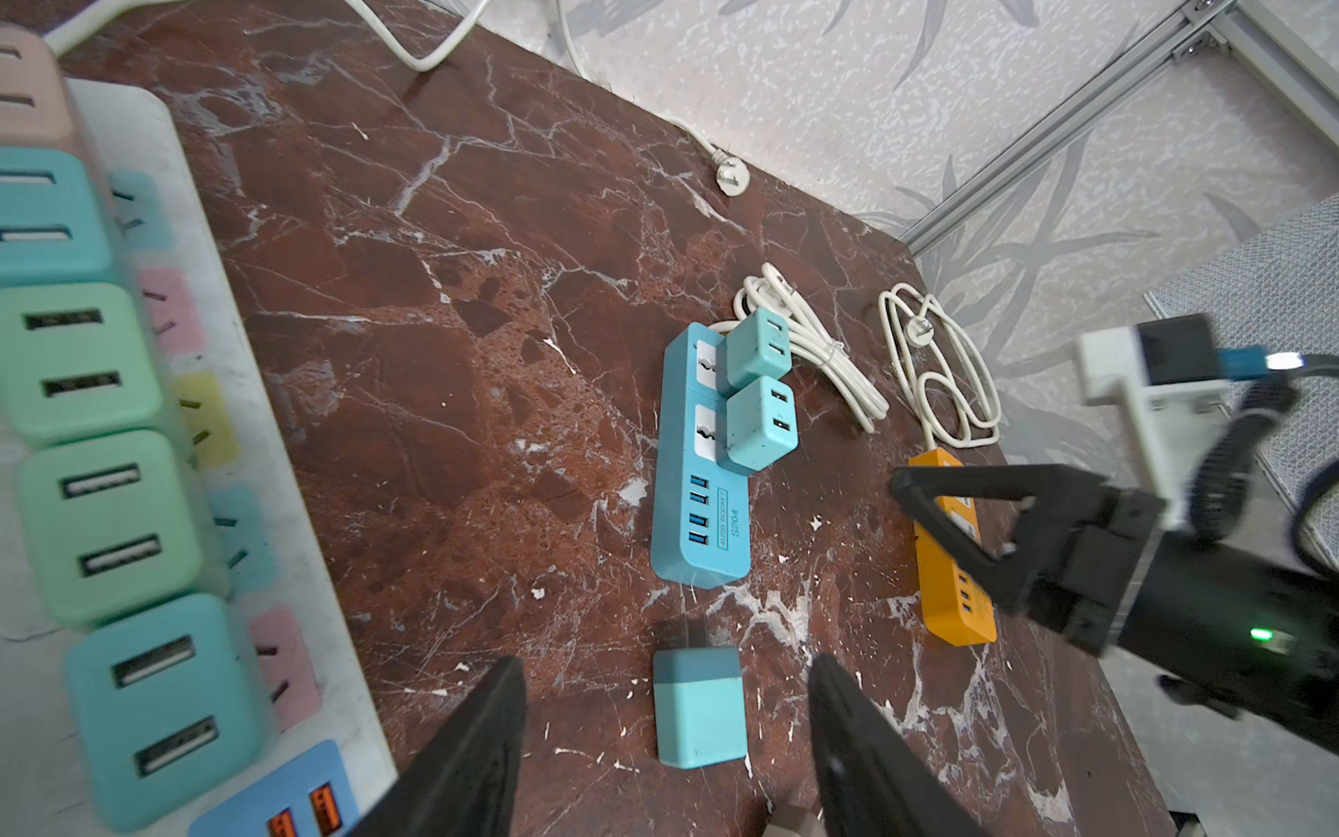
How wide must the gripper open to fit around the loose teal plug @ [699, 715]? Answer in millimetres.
roughly 45 millimetres
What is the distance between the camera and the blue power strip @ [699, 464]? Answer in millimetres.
Looks like 278 millimetres.
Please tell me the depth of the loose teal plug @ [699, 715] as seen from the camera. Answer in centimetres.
I'd say 22.2 centimetres.
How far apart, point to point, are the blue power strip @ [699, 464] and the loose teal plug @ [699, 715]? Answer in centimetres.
Roughly 11.9 centimetres in a straight line.
